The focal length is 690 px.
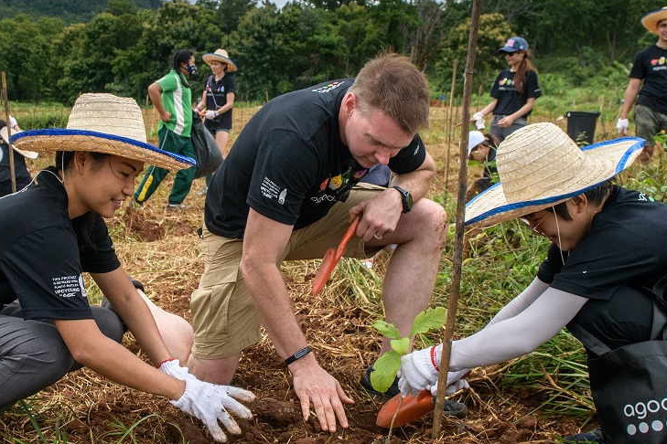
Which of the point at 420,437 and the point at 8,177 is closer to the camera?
the point at 420,437

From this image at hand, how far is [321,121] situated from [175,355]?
1140mm

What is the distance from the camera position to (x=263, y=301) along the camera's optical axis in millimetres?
2091

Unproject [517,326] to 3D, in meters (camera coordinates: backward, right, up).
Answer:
(-1.84, 0.50, -0.28)

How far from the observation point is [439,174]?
771cm

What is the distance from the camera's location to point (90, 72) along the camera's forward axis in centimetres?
4195

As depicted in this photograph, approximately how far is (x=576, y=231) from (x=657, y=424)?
1.74 feet

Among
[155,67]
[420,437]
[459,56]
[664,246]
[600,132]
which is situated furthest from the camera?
[155,67]

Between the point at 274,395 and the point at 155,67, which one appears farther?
the point at 155,67

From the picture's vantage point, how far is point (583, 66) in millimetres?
38298

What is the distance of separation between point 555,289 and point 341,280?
174cm

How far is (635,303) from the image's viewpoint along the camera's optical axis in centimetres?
180

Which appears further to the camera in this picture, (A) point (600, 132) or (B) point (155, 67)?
(B) point (155, 67)

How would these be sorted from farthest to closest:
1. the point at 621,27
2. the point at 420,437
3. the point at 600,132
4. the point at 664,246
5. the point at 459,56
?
the point at 621,27 > the point at 459,56 > the point at 600,132 > the point at 420,437 > the point at 664,246

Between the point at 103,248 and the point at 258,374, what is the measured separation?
0.84 metres

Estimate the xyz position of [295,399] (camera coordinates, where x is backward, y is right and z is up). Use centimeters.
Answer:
(-251, -14, -65)

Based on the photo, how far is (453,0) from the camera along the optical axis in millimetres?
41019

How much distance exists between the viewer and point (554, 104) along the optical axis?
2027cm

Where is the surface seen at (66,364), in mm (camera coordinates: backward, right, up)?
(-2051, -801, -430)

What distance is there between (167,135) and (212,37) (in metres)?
31.7

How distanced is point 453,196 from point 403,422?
260 centimetres

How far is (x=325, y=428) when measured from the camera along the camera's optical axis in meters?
2.01

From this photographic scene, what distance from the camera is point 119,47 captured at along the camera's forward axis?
137 ft
